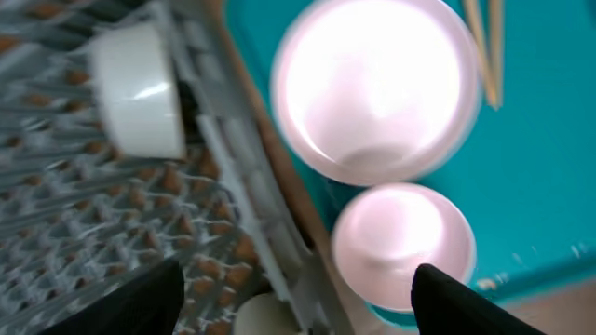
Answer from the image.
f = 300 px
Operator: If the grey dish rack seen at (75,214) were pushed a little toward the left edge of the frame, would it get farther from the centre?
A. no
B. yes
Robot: B
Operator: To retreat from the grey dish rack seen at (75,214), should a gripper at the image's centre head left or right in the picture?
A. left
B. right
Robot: B
